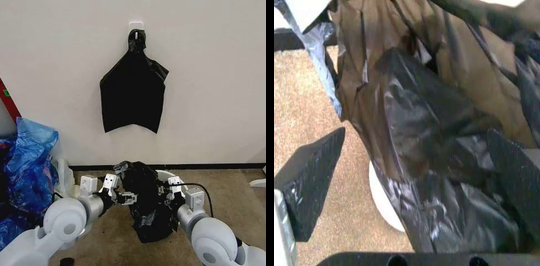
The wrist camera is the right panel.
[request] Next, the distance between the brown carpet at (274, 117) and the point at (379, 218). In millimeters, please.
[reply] It comes to 294 mm.
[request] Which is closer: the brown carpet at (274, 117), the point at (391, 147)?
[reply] The point at (391, 147) is the nearer one.
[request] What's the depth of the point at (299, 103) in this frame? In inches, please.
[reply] It's 16.5 in away.
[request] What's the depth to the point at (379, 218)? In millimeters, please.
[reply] Approximately 408 mm.
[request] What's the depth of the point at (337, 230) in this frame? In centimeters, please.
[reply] Somewhere near 36.9 cm.
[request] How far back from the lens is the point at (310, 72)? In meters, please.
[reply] 0.452 m from the camera.
